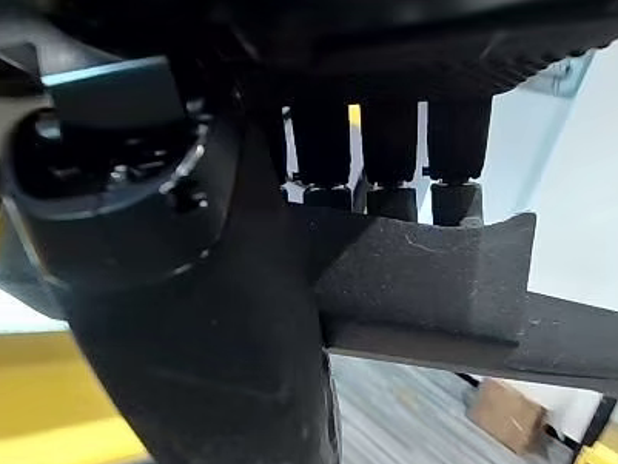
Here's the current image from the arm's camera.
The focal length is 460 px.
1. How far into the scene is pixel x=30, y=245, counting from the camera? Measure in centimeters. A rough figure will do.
6 centimeters
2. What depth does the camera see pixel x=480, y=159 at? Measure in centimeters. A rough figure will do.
12 centimeters
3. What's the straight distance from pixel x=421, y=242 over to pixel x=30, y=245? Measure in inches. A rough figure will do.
2 inches
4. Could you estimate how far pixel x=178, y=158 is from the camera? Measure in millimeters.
60 millimeters
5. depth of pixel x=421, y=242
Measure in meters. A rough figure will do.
0.08 meters
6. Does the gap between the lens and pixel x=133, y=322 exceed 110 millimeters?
no
